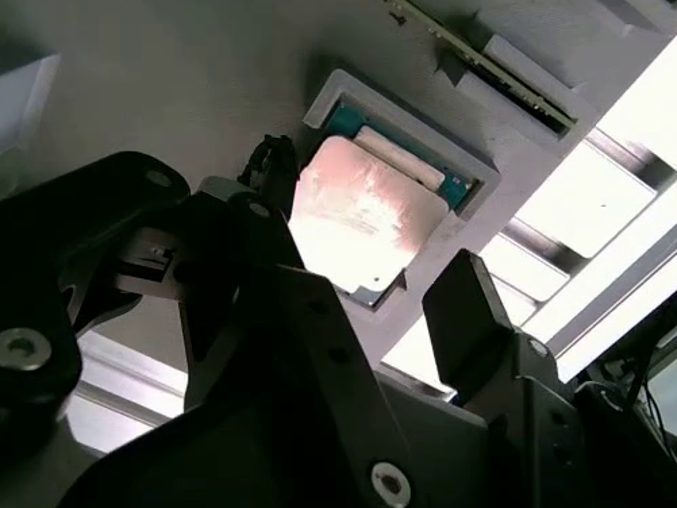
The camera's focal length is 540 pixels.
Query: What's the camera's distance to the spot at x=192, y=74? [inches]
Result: Approximately 6.0 in.
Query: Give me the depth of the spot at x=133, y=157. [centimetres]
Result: I'd estimate 10.9 cm.
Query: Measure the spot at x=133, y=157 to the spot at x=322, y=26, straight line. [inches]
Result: Around 2.6 in, point to point.
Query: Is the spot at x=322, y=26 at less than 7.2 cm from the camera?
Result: No
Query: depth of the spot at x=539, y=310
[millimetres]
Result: Approximately 203 mm.
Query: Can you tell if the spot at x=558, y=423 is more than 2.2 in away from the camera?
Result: Yes
